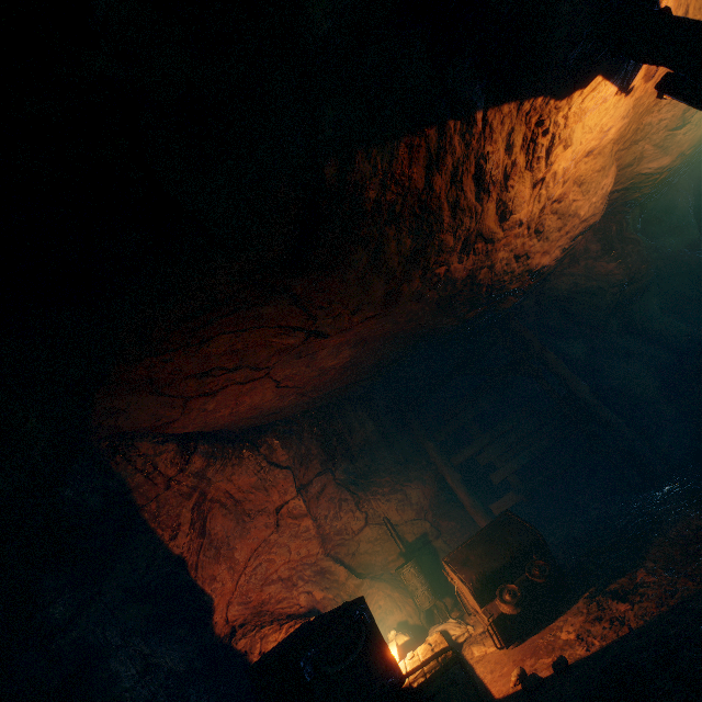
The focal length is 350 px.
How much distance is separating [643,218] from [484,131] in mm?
8523

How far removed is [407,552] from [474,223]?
7.60m

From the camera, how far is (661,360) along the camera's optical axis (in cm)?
845

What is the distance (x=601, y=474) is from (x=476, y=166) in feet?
25.3

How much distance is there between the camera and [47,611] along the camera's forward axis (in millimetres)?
4484

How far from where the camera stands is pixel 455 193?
4.00 meters

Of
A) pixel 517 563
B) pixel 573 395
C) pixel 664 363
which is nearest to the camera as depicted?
pixel 517 563

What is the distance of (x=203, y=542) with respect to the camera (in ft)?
21.6

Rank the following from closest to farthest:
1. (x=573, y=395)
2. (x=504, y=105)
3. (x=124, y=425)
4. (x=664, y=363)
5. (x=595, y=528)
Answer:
(x=504, y=105) < (x=124, y=425) < (x=595, y=528) < (x=573, y=395) < (x=664, y=363)

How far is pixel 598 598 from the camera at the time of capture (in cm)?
459

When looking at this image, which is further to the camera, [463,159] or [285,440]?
[285,440]

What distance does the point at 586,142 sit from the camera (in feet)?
17.0

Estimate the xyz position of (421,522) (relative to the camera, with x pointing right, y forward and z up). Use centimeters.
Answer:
(181, 896, -438)

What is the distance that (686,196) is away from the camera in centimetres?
941

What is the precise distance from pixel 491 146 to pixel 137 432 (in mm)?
6017

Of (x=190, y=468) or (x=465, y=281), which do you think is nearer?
(x=465, y=281)

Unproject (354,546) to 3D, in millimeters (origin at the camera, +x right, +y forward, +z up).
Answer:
(96, 8766, -4890)

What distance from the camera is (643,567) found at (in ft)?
14.9

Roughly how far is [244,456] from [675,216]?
1240 cm

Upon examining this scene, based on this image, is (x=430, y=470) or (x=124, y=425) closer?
(x=124, y=425)

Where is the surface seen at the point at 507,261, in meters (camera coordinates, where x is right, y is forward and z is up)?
(2.61, 5.86, 1.49)

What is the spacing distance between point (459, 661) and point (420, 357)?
6.62m

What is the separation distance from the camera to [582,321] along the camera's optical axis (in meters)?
8.95
